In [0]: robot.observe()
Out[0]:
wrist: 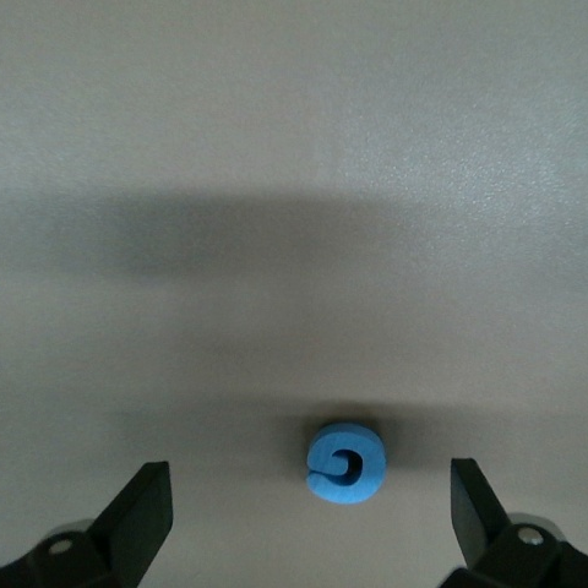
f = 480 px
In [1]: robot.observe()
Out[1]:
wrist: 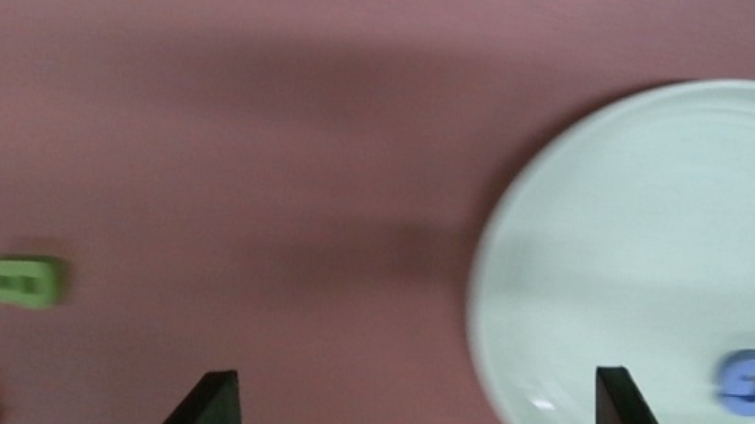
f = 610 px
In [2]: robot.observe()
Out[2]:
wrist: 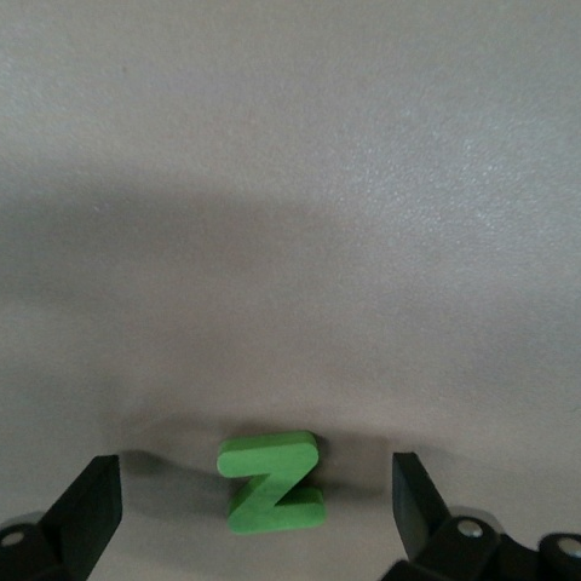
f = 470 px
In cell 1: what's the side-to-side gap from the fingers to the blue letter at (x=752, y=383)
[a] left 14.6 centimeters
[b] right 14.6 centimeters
b

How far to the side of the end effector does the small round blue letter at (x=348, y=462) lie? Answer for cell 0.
right 1.3 centimeters

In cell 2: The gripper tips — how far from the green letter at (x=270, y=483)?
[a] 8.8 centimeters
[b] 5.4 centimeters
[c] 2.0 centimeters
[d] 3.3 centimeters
c

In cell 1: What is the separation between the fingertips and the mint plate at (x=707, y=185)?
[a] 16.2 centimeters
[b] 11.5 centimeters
a

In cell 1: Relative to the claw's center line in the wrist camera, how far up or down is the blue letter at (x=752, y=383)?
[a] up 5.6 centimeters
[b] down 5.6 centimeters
b

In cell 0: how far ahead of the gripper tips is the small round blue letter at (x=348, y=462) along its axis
1.5 centimeters

